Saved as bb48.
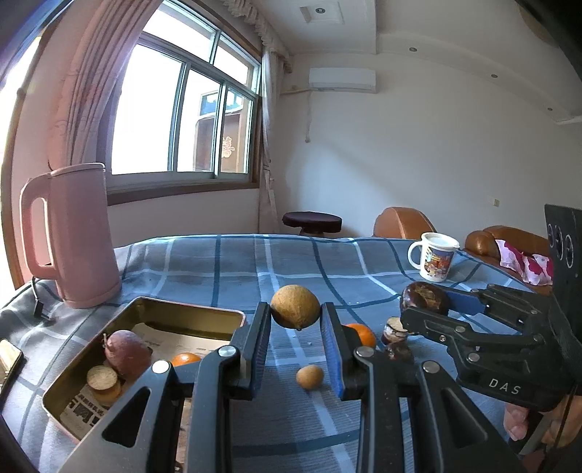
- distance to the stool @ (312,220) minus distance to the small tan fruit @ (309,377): 77.3 in
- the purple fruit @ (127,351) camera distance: 5.7 in
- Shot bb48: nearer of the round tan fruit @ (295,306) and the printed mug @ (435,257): the round tan fruit
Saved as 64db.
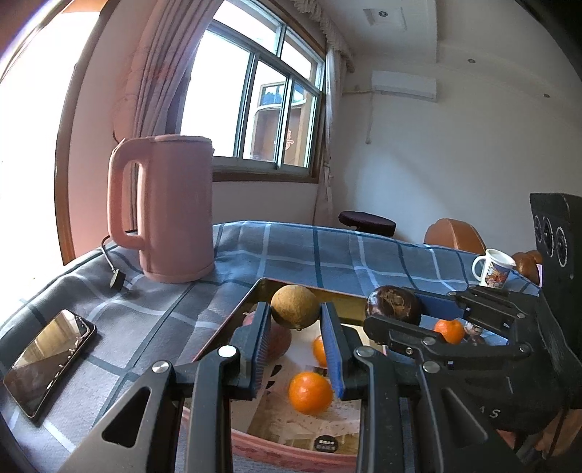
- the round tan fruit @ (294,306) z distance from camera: 4.4 in
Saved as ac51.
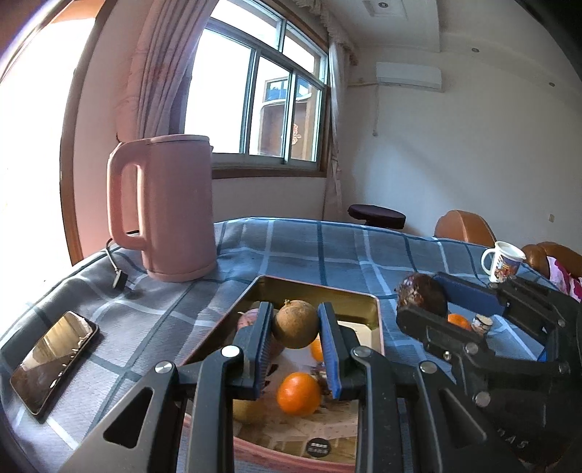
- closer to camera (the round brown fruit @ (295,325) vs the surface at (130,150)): the round brown fruit @ (295,325)
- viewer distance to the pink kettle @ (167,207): 11.2 in
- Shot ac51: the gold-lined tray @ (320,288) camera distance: 10.3 in
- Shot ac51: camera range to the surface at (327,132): 87.3 in
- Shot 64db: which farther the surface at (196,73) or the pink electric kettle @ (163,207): the surface at (196,73)
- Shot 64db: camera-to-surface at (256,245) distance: 17.4 in
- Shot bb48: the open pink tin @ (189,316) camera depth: 9.3 in
